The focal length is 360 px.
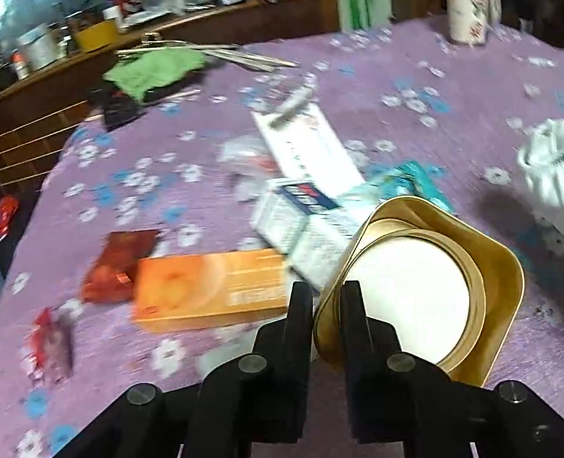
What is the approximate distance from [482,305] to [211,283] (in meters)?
0.15

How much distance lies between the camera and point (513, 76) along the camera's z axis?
41.5 cm

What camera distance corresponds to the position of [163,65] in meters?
0.51

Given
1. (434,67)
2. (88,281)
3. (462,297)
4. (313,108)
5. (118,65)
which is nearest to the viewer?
(462,297)

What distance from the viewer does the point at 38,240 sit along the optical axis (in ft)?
1.05

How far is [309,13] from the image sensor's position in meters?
0.76

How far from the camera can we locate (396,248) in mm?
130

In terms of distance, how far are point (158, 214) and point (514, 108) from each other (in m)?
0.41

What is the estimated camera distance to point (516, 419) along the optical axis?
0.178ft

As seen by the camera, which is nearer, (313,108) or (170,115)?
(313,108)

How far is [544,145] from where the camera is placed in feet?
0.55

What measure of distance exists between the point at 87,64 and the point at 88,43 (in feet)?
0.17

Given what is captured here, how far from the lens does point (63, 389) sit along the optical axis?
0.651ft

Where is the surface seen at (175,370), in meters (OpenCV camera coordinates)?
(-0.067, 0.087, 0.204)

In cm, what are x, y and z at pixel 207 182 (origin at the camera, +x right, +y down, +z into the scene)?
(-7.1, -4.3, 33.7)

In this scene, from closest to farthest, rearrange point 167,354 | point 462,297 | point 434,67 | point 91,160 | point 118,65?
point 462,297
point 167,354
point 91,160
point 434,67
point 118,65

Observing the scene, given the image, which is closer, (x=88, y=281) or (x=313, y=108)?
(x=88, y=281)

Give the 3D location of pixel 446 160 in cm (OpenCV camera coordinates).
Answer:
(15.1, -6.3, 30.6)

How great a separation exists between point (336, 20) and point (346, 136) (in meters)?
0.61

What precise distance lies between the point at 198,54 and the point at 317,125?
36.7cm

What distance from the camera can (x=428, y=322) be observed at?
0.12m

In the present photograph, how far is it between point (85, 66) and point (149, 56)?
1.108 feet

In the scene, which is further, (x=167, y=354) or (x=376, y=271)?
(x=167, y=354)
